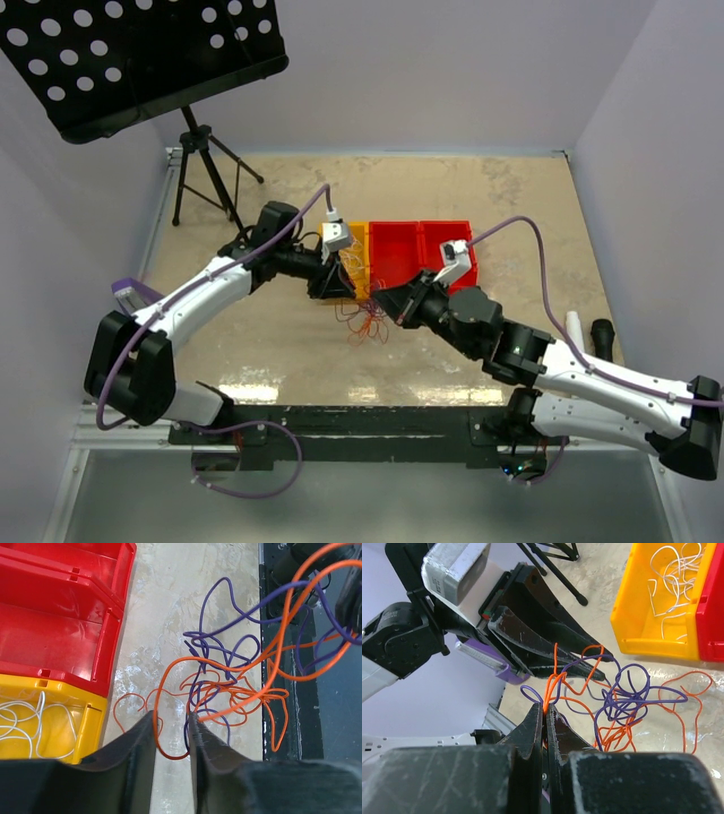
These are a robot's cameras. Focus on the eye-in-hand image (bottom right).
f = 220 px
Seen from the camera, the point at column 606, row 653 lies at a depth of 8.9in.
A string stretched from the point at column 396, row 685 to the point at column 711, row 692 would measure 27.7in.
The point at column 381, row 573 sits 21.4in from the camera.
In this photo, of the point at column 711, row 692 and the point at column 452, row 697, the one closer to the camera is the point at column 711, row 692.
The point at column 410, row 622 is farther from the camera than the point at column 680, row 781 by 7.9in.
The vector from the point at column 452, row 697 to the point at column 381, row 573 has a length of 14.6in.
